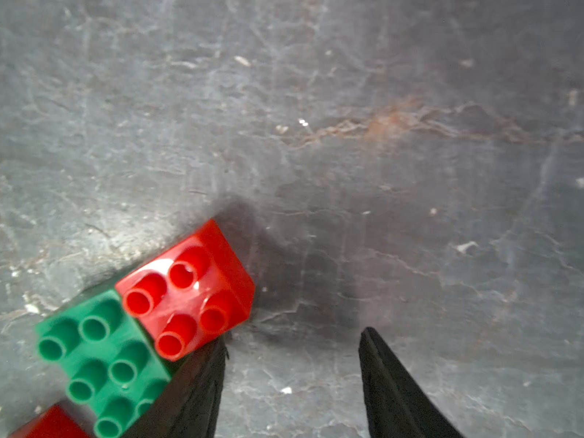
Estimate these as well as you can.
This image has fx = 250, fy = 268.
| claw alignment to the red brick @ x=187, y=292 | Left 3.3 cm / up 3.2 cm. |
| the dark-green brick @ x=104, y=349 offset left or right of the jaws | Left 6.3 cm. |
